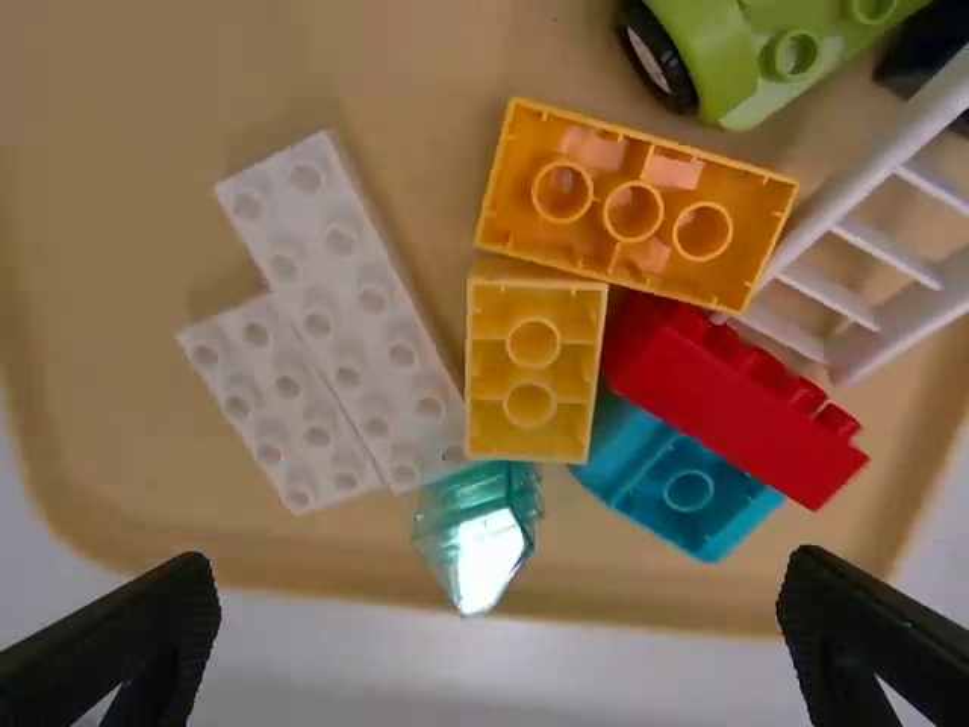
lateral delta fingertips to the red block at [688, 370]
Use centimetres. right 4
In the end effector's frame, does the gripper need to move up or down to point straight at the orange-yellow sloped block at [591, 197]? up
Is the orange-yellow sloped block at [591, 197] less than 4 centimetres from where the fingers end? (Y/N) N.
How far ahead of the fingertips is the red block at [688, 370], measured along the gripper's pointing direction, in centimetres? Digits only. 6
